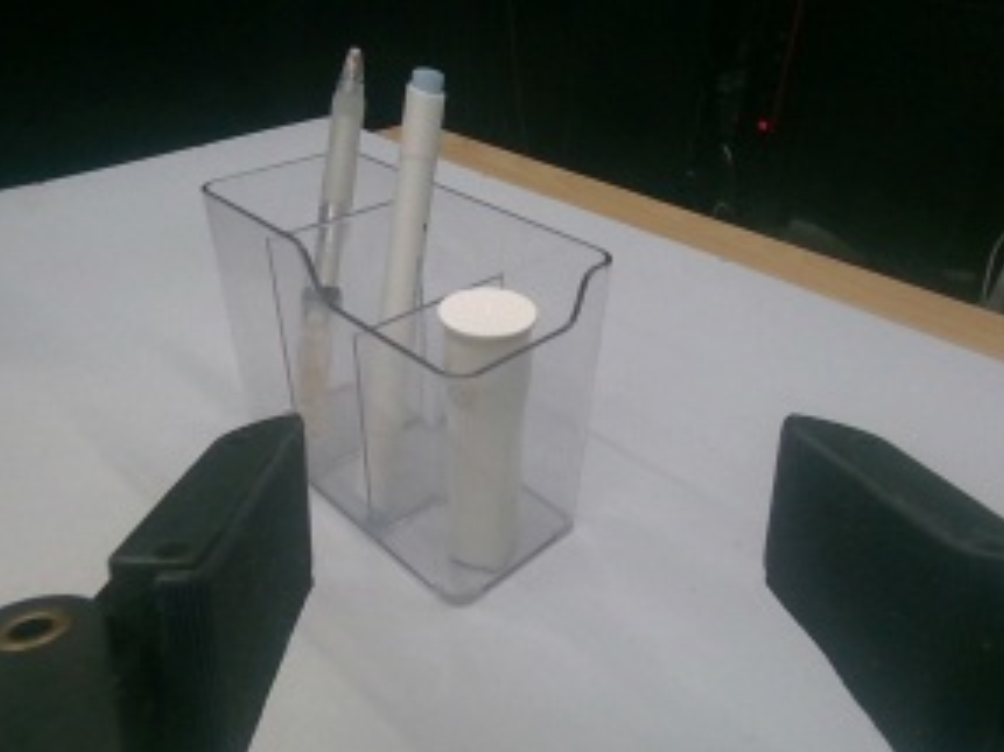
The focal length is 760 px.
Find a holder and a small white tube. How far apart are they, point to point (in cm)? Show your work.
Holder: at (369, 372), depth ≈ 21.4 cm
Small white tube: at (488, 313), depth ≈ 20.5 cm
Offset in the image plane ≈ 3.6 cm
Depth offset = 21.4 − 20.5 = 0.9 cm
Total distance = √(offset in the image plane² + depth offset²) = √(3.6² + 0.9²) = 3.7 cm
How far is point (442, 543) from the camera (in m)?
0.228
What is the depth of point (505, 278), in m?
0.243
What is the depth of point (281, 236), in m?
0.219
